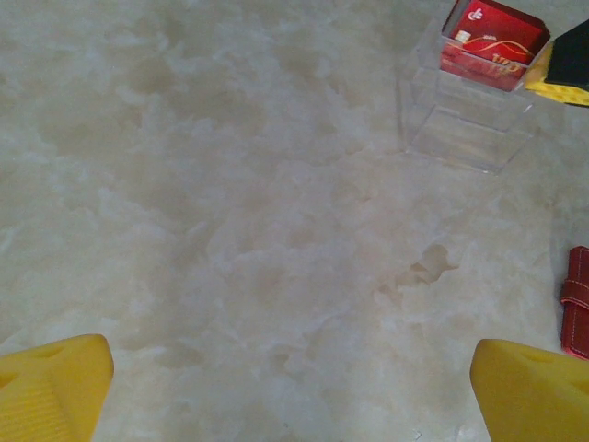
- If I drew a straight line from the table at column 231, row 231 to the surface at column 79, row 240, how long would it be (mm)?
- 101 millimetres.
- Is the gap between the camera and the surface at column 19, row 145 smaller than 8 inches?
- No.
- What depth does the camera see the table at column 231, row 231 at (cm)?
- 26.6 centimetres.
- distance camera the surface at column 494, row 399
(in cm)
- 8.5 centimetres.
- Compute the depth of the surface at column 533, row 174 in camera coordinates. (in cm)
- 36.4 centimetres.
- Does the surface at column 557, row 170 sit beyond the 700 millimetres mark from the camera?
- No.
